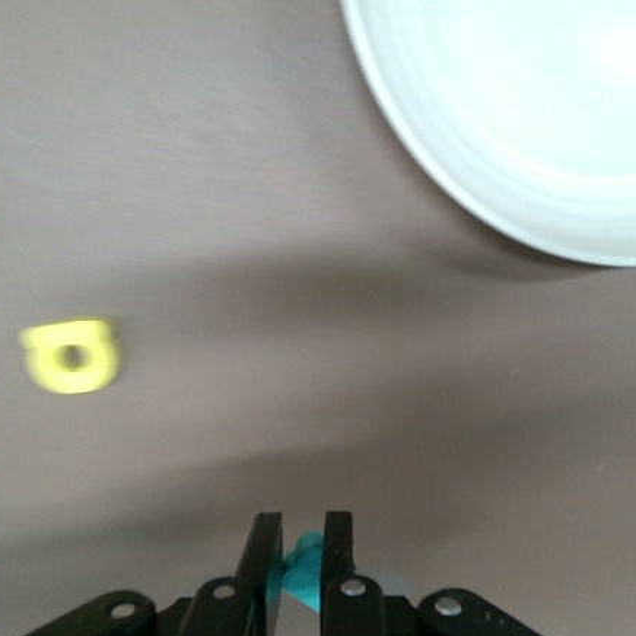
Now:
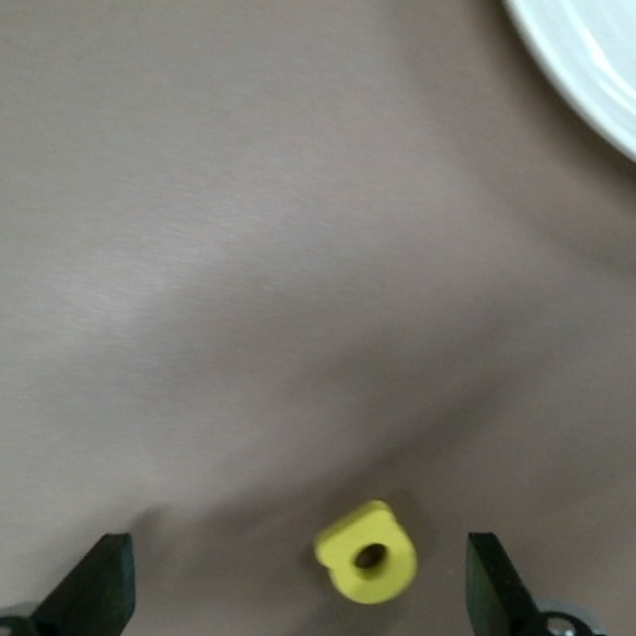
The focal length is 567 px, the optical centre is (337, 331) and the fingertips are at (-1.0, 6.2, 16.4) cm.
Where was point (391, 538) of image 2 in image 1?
[94, 345]
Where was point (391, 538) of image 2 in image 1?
[93, 346]
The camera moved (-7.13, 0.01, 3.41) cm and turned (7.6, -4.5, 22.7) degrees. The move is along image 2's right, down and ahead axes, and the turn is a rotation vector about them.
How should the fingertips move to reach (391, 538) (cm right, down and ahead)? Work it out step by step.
In image 1: (94, 345)
Lens distortion: small
Corrected for the turn = (94, 345) rotated by (-7.6, 4.5, -22.7) degrees = (178, 502)
Parallax in x = 178 − 391 = -213 px
Pixels from centre = 178 − 337 = -159 px
Depth = (focal length × move right − pixels from centre × move ahead) / parallax = (567 × (-7.13) − (-159) × 3.41) / (-213) = (-4042.71 − (-542.19)) / (-213) = -3500.52 / (-213) = 16.4 cm
Right of the camera = (x − centre x) × depth / focal length = (391 − 337) × 16.4 / 567 = 1.6 cm
Down from the camera = (y − centre y) × depth / focal length = (538 − 331) × 16.4 / 567 = 6.0 cm
From the fingertips = (right, down, depth) − fingertips = (1.6, 6.0, 16.4) − (-1.0, 6.2, 16.4) = (2.6, -0.2, 0.0) cm
Between the fingers? maybe
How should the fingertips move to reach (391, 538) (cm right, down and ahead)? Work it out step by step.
In image 1: (93, 346)
Lens distortion: small
Corrected for the turn = (93, 346) rotated by (-7.6, 4.5, -22.7) degrees = (177, 503)
Parallax in x = 177 − 391 = -214 px
Pixels from centre = 177 − 337 = -160 px
Depth = (focal length × move right − pixels from centre × move ahead) / parallax = (567 × (-7.13) − (-160) × 3.41) / (-214) = (-4042.71 − (-545.6)) / (-214) = -3497.11 / (-214) = 16.3 cm
Right of the camera = (x − centre x) × depth / focal length = (391 − 337) × 16.3 / 567 = 1.6 cm
Down from the camera = (y − centre y) × depth / focal length = (538 − 331) × 16.3 / 567 = 6.0 cm
From the fingertips = (right, down, depth) − fingertips = (1.6, 6.0, 16.3) − (-1.0, 6.2, 16.4) = (2.6, -0.2, -0.1) cm
Between the fingers? maybe
